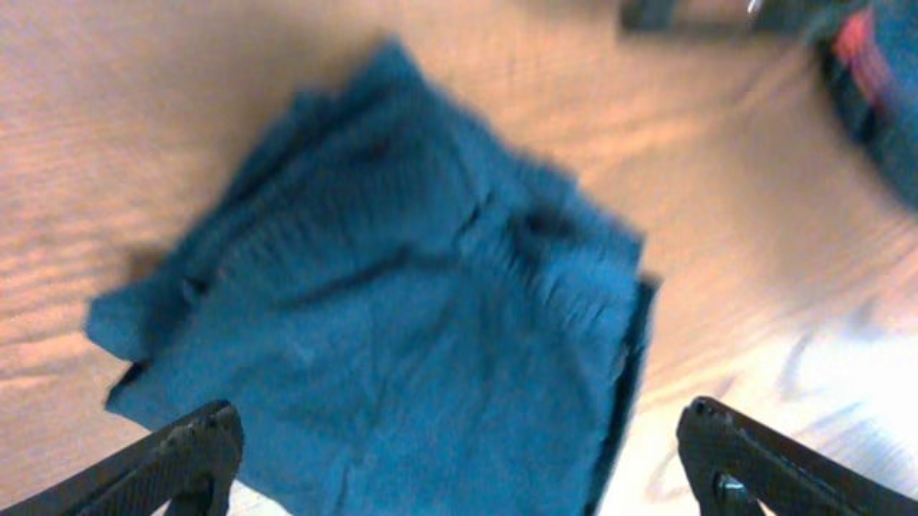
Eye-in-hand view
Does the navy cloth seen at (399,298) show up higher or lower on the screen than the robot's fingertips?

The navy cloth seen at (399,298) is higher in the photo.

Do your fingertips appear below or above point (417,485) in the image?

The fingertips appear above point (417,485) in the image.

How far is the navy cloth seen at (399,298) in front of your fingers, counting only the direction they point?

Close to 18.3 cm.

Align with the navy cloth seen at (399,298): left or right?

For the navy cloth seen at (399,298), it's left.

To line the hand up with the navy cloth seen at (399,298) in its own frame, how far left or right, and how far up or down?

Move 4.0 cm to the left and 8.0 cm down.

